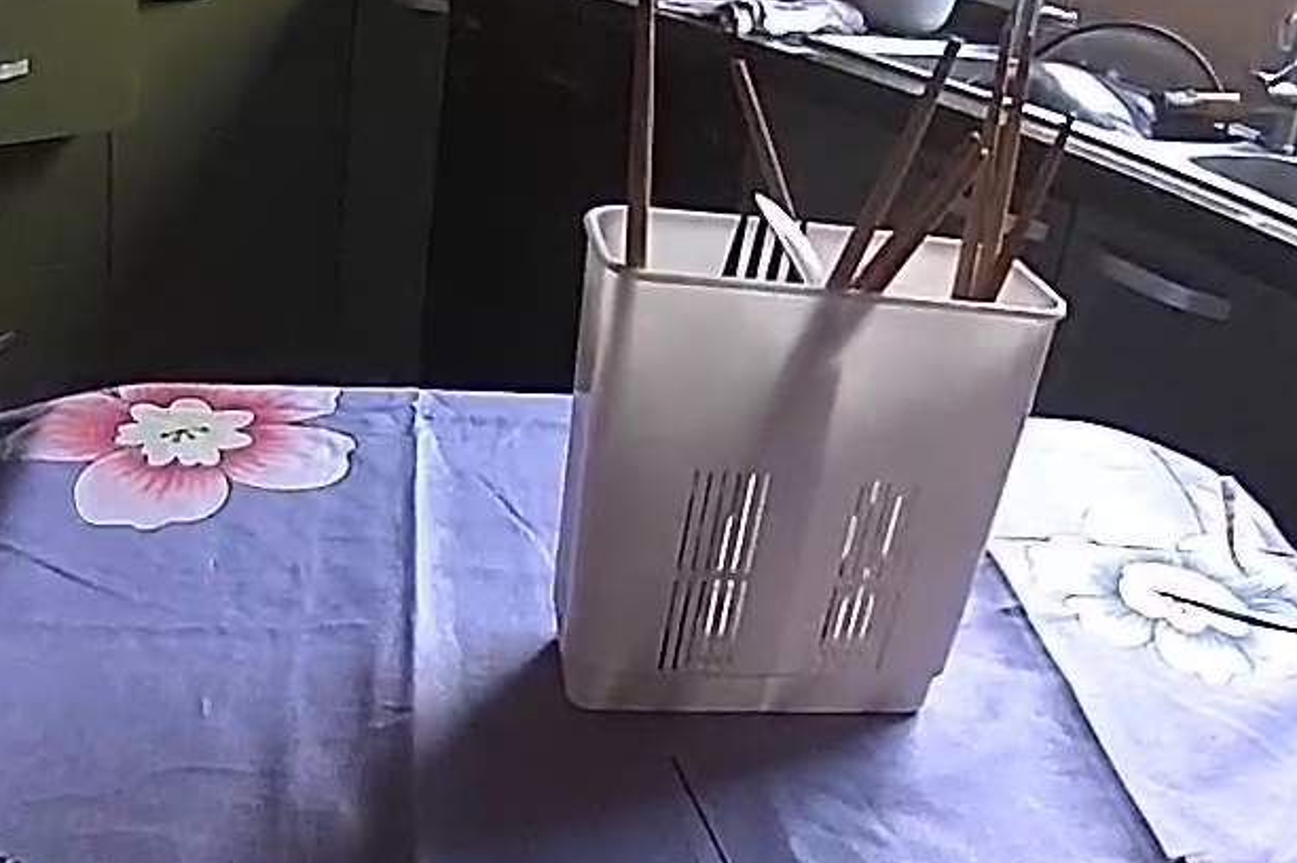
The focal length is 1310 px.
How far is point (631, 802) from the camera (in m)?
0.403
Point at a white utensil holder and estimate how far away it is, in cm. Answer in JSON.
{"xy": [788, 460], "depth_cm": 39.3}
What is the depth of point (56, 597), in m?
0.457
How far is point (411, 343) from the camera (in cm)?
201.8
